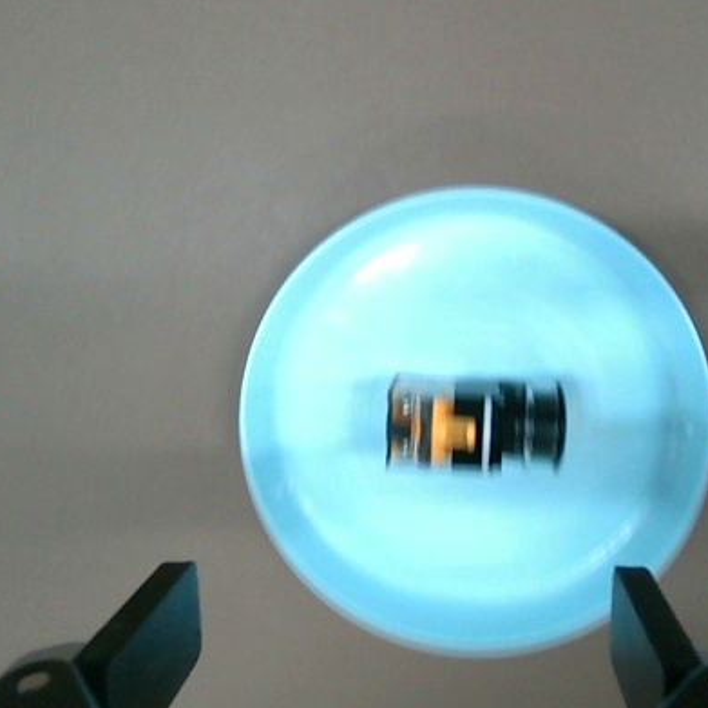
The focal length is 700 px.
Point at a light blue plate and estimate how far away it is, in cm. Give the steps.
Pixel: (473, 281)
Endpoints: (295, 571), (655, 270)
Size in the image = sqrt((655 - 295)**2 + (571 - 270)**2) = 469 px
True size ~ 18.7 cm
Distance = focal length * true size / size in the image = 700 * 18.7 / 469 = 27.9 cm
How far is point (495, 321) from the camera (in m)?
0.280
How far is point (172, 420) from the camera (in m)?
0.299
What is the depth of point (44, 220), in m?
0.290
